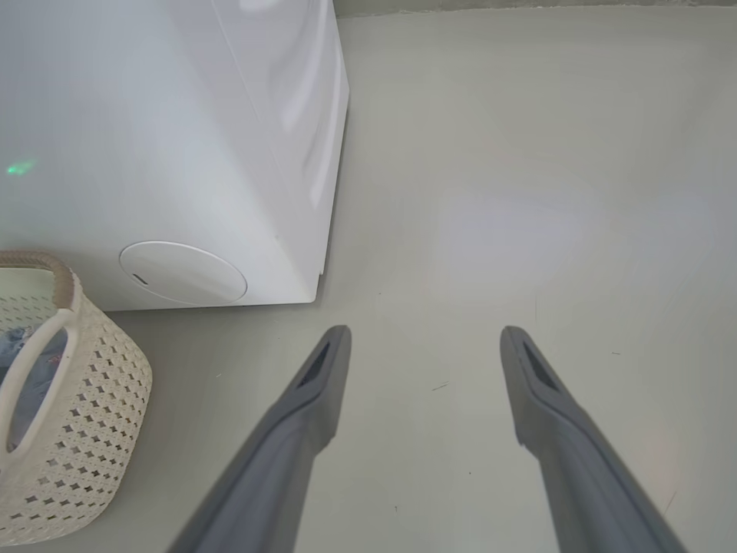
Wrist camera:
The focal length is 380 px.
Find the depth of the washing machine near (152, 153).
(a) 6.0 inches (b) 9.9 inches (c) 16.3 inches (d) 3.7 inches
(b) 9.9 inches
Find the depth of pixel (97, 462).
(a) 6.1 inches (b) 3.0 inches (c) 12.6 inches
(c) 12.6 inches
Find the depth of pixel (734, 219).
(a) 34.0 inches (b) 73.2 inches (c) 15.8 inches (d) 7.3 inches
(c) 15.8 inches
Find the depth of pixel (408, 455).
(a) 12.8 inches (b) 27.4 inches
(a) 12.8 inches
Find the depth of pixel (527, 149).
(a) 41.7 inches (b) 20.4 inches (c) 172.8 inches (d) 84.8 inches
(b) 20.4 inches
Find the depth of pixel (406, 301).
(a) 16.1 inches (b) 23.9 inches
(a) 16.1 inches
